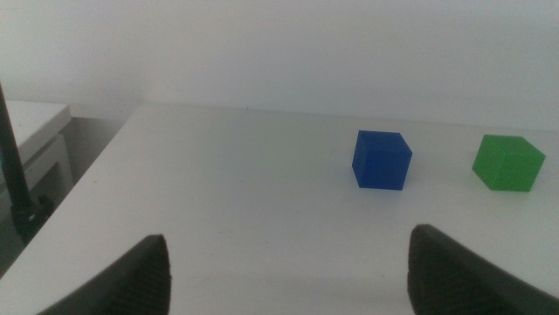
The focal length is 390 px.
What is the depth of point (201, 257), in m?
0.351
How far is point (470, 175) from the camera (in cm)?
50.9
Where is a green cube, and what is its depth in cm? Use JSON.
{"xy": [509, 158], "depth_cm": 45.4}
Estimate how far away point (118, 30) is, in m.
0.596
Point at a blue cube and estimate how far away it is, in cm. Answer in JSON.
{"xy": [383, 152], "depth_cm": 43.8}
